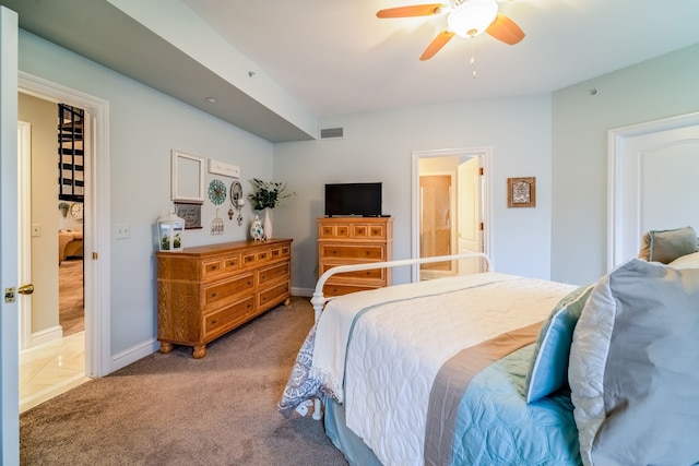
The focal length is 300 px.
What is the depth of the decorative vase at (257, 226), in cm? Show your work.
Edge pixels: (256, 214), (256, 240)
True size ≈ 33.6 cm
Size in the image = 240 - 214 = 26 px
Depth = focal length * true size / size in the image = 300 * 33.6 / 26 = 387.7 cm
